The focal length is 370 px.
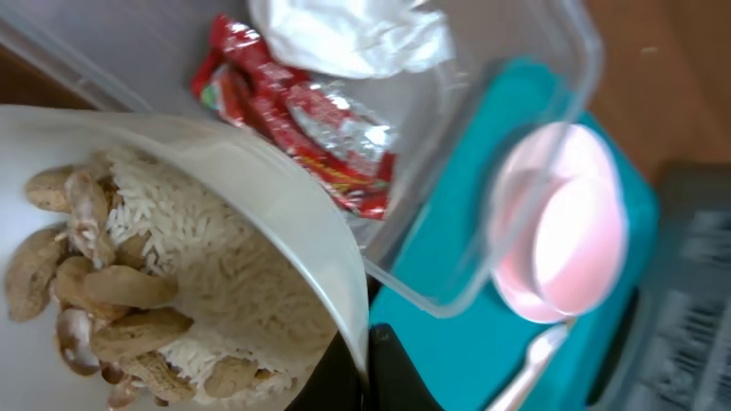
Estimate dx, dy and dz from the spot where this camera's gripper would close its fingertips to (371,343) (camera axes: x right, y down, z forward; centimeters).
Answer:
(0.2, -0.4, -1.4)

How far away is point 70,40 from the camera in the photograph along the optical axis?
0.18 m

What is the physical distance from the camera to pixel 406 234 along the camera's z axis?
0.28 meters

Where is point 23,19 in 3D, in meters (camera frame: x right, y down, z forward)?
(-0.163, -0.089, 0.175)

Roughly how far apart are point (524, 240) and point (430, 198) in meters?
0.08

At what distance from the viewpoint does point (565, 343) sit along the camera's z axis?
0.40 m

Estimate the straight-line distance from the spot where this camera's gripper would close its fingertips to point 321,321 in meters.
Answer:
0.02

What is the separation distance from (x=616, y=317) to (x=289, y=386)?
0.43m

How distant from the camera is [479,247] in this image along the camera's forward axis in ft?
1.06

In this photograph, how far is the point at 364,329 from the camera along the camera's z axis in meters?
0.08

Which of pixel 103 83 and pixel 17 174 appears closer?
pixel 17 174

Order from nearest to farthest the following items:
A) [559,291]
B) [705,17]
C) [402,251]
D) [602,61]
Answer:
[402,251], [559,291], [602,61], [705,17]

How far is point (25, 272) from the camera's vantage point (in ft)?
0.34

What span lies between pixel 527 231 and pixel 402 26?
0.590ft

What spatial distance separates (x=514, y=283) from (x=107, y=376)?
0.29 m

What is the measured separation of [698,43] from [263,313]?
603 mm

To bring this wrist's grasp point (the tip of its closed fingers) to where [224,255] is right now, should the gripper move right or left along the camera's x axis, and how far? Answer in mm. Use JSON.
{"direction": "left", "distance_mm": 37}

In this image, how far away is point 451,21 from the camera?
29.0cm

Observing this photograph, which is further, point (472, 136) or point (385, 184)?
point (472, 136)

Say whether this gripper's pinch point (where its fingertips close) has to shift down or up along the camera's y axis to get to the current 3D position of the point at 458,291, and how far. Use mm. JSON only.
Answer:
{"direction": "down", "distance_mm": 39}

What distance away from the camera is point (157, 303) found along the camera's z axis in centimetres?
10.4

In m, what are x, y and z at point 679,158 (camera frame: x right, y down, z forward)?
(0.407, -0.064, 0.478)

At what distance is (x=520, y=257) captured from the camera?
0.30 meters

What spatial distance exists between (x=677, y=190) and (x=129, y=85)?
55.5 centimetres

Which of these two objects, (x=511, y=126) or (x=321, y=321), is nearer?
(x=321, y=321)

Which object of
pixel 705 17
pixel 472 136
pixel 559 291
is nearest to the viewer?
pixel 472 136

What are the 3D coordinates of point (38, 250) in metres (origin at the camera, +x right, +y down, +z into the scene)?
(-0.092, 0.012, 0.103)
